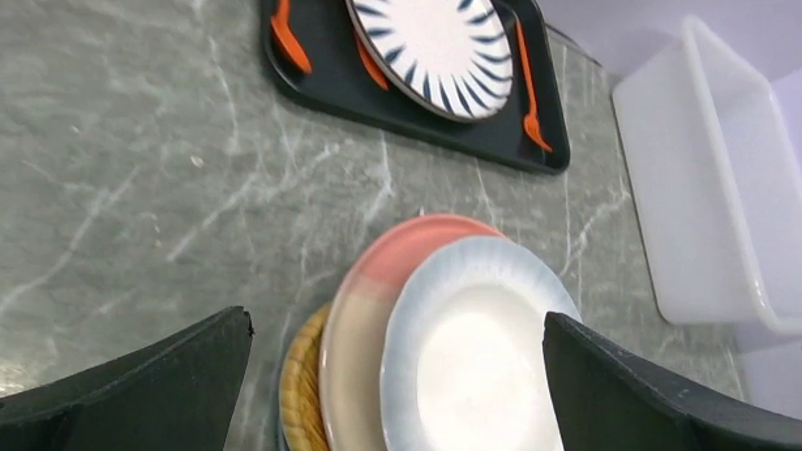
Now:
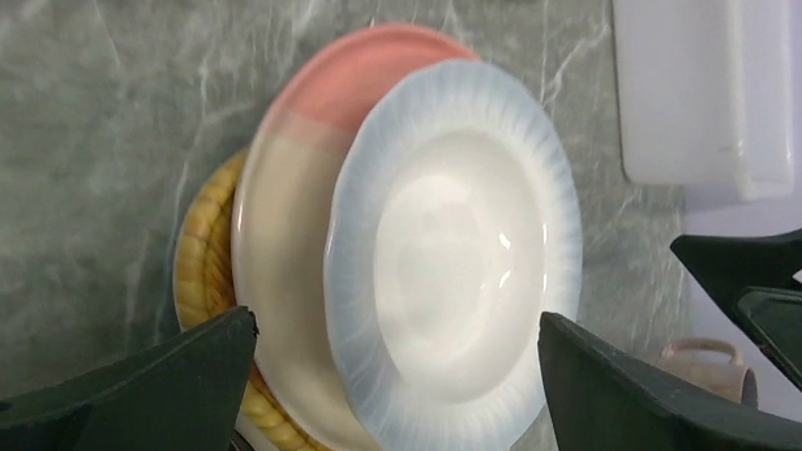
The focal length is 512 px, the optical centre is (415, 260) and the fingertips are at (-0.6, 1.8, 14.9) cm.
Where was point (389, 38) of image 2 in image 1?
[431, 223]
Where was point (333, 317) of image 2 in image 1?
[386, 414]
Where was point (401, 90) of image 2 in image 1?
[433, 258]
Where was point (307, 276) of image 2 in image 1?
[370, 390]
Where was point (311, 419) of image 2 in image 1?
out of view
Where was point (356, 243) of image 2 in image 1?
[403, 361]
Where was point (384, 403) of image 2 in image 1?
out of view
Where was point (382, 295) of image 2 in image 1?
[425, 404]
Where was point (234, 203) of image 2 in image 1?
[321, 338]
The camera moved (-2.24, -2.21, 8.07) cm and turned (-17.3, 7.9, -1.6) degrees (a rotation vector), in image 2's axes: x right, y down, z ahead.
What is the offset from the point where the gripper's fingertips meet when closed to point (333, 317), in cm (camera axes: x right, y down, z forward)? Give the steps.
Same point in image 1: (386, 414)
Lens distortion: small
Without the rotation = (386, 414) rotated by (17.3, -7.9, 1.6) degrees = (314, 254)
Disparity in y = 254 - 317 = -63 px
Pixels from centre = 254 - 260 = -6 px
Depth = (focal length · move down - pixels from centre · move ahead) / disparity = (512 · (-2.21) - (-6) · 8.07) / (-63) = (-1131.52 - (-48.42)) / (-63) = -1083.1 / (-63) = 17.2 cm
Right of the camera = (x - centre x) · depth / focal length = (333 - 415) · 17.2 / 512 = -2.8 cm
Down from the camera = (y - centre y) · depth / focal length = (317 - 260) · 17.2 / 512 = 1.9 cm
Offset = (right, down, depth) - fingertips = (-2.8, 1.9, 17.2) - (-0.6, 1.8, 14.9) = (-2.2, 0.1, 2.3) cm
Is that point where the fingertips would close? maybe
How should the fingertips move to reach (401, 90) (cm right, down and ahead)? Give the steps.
Same point in image 1: (433, 258)
Lens distortion: small
Without the rotation = (433, 258) rotated by (17.3, -7.9, 1.6) degrees = (363, 97)
Disparity in x = 363 - 401 = -38 px
Pixels from centre = 363 - 415 = -52 px
Depth = (focal length · move right - pixels from centre · move ahead) / disparity = (512 · (-2.24) - (-52) · 8.07) / (-38) = (-1146.88 - (-419.64)) / (-38) = -727.24 / (-38) = 19.1 cm
Right of the camera = (x - centre x) · depth / focal length = (401 - 415) · 19.1 / 512 = -0.5 cm
Down from the camera = (y - centre y) · depth / focal length = (90 - 260) · 19.1 / 512 = -6.3 cm
Offset = (right, down, depth) - fingertips = (-0.5, -6.3, 19.1) - (-0.6, 1.8, 14.9) = (0.1, -8.1, 4.2) cm
Is that point where the fingertips would close? no
